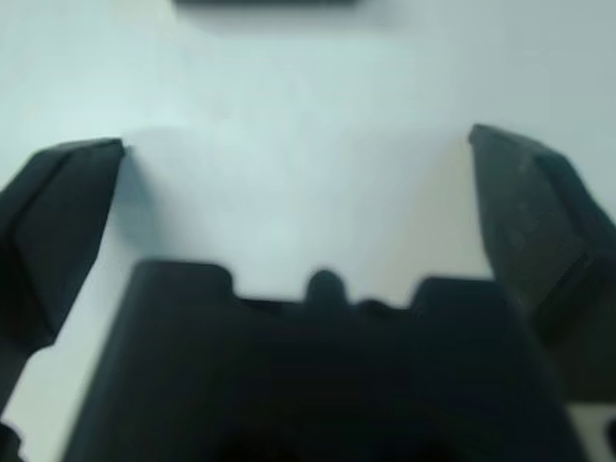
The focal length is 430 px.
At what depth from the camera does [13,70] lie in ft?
0.413

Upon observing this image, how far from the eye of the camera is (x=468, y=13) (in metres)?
0.127

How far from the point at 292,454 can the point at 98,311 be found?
4.00 inches

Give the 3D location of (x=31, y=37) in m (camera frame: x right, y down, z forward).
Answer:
(-0.087, -0.061, 0.126)

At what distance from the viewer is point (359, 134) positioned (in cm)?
12.6

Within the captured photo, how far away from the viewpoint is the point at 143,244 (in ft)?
0.408

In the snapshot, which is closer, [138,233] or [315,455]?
[315,455]

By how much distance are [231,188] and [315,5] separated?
0.061 m

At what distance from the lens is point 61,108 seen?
0.126m

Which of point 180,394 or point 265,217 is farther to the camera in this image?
point 265,217

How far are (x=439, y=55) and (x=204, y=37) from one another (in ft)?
0.236

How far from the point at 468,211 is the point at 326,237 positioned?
42 millimetres

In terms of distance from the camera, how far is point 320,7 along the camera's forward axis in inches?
5.00

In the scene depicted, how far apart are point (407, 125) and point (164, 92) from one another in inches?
2.91

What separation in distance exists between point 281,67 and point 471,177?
2.57 inches

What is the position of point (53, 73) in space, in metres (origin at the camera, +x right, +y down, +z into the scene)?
(-0.079, -0.049, 0.126)

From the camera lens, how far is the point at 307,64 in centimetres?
12.6

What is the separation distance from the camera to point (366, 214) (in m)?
0.125

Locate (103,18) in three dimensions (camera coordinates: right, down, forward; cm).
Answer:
(-6.4, -6.7, 12.6)

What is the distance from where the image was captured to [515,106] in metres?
0.126

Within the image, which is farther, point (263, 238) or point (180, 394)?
point (263, 238)
